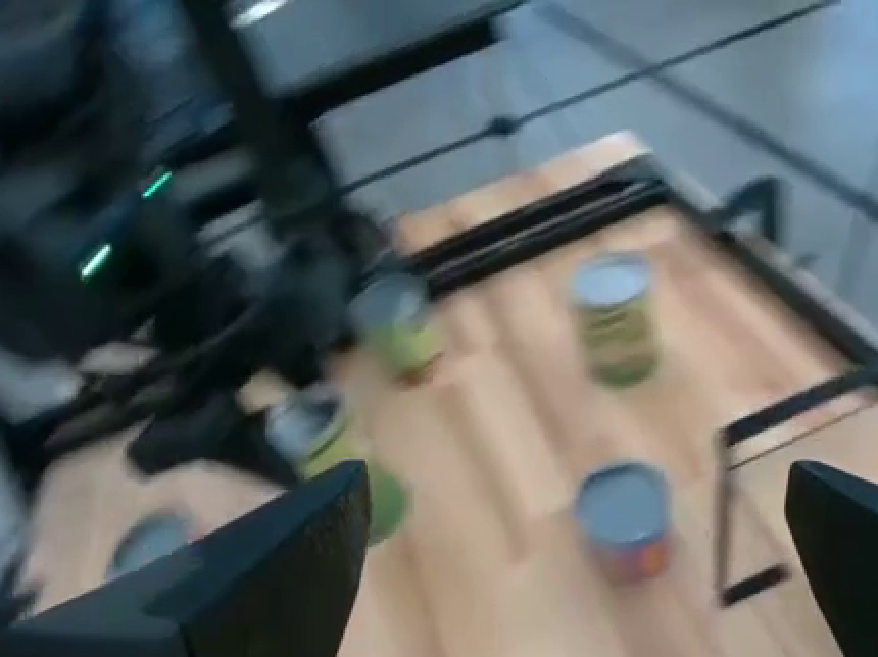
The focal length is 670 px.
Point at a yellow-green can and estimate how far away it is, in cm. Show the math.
Position in the image: (393, 305)
Opposite edges: (382, 276), (407, 381)
Apparent size = √((407 − 382)² + (381 − 276)²) = 108 px
Physical size ≈ 10.3 cm
Distance from the camera = focal length × physical size ÷ apparent size = 670 × 10.3 ÷ 108 = 63.9 cm
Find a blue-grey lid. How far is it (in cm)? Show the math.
Position in the image: (623, 513)
Opposite edges: (576, 502), (666, 502)
Apparent size = 666 − 576 = 90 px
Physical size ≈ 6.1 cm
Distance from the camera = focal length × physical size ÷ apparent size = 670 × 6.1 ÷ 90 = 45.4 cm
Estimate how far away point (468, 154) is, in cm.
262.5
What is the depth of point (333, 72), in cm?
90.7
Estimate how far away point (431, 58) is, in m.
0.959
